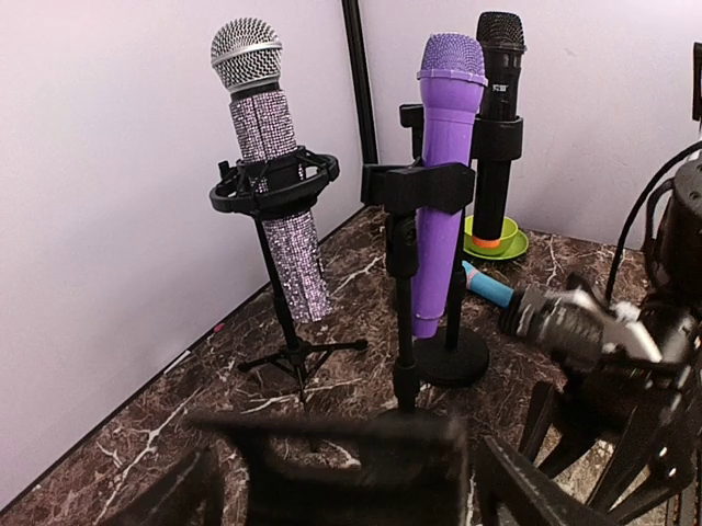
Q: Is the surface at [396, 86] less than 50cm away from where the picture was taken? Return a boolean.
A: false
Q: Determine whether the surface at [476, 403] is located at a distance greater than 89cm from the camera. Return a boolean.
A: false
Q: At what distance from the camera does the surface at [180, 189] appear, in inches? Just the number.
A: 21.7
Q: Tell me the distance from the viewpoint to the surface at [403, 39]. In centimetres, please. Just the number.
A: 77.9
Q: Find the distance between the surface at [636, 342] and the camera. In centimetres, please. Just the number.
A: 15.8
